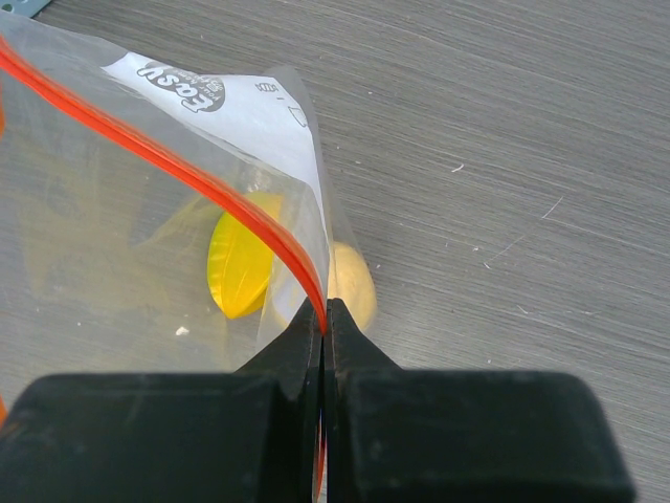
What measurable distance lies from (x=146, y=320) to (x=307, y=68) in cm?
25.4

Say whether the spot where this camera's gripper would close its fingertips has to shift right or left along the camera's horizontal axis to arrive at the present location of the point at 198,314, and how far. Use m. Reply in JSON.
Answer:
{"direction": "left", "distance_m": 0.105}

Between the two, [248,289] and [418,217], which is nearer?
[248,289]

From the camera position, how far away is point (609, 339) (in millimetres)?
358

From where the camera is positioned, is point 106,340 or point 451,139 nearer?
point 106,340

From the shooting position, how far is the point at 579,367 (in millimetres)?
354

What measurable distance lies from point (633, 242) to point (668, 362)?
0.358 ft

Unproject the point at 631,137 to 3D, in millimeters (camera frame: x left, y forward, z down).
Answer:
(-279, 375, -109)

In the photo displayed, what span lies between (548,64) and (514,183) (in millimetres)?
119

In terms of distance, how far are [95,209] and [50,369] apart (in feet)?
0.439

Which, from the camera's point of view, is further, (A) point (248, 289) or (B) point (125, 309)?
(B) point (125, 309)

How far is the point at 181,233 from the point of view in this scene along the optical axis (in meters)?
0.341

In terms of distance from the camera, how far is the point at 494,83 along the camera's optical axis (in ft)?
1.213

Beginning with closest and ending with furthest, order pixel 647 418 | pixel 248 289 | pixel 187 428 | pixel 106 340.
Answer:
1. pixel 187 428
2. pixel 248 289
3. pixel 106 340
4. pixel 647 418

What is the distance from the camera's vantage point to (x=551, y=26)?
37.8 cm

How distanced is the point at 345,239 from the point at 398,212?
5.1cm

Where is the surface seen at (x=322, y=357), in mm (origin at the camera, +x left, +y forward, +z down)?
(1, 93, 23)

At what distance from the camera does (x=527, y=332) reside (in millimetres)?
354

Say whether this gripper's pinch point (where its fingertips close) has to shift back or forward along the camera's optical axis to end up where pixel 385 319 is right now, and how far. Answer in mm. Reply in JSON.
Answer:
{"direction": "forward", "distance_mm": 197}

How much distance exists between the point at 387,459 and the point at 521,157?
1.277 feet

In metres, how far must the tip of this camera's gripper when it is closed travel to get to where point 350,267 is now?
0.077

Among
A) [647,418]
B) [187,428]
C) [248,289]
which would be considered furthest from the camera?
[647,418]

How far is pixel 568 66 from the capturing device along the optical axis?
14.81 inches

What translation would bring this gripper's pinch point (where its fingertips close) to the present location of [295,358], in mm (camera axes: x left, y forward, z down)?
(5, -60, 4)

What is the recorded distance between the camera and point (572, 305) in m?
0.358

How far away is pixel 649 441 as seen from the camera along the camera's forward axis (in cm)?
35.4

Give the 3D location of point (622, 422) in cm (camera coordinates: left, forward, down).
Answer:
(-25.5, 35.3, 14.5)
